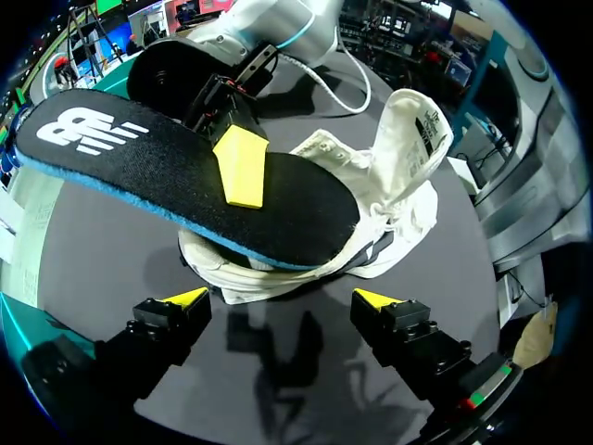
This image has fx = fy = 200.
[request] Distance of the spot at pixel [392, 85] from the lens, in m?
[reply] roughly 2.04 meters
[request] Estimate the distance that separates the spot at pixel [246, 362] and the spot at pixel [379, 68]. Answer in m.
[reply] roughly 3.01 meters
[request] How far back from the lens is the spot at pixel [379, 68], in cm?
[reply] roughly 181 centimeters
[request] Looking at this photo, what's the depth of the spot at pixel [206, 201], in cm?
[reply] roughly 8 centimeters
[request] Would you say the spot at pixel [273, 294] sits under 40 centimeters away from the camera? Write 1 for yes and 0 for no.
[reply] 1
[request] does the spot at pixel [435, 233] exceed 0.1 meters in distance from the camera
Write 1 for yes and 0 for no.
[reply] 1
